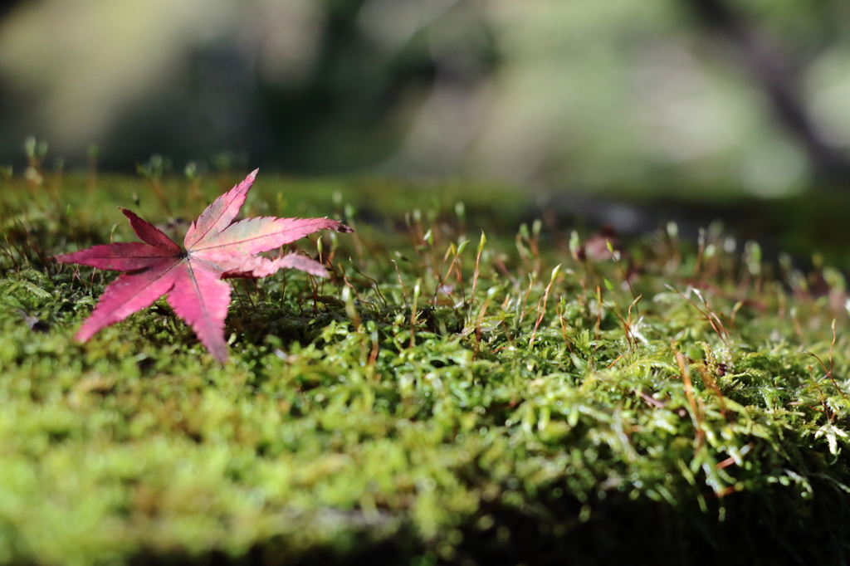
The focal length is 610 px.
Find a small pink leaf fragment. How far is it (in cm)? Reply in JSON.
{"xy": [197, 264], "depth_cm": 10.9}
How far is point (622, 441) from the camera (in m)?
0.095
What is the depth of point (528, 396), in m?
0.101
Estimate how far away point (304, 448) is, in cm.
8.6
